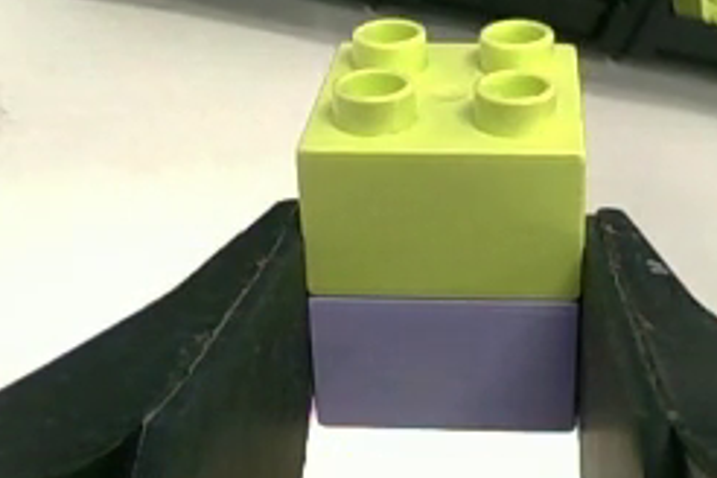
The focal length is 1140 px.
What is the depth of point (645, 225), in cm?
51.1
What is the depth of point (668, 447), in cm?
7.3
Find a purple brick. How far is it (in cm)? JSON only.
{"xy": [397, 362], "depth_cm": 13.2}
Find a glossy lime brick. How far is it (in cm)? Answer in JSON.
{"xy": [438, 150], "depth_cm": 12.0}
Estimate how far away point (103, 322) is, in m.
0.356
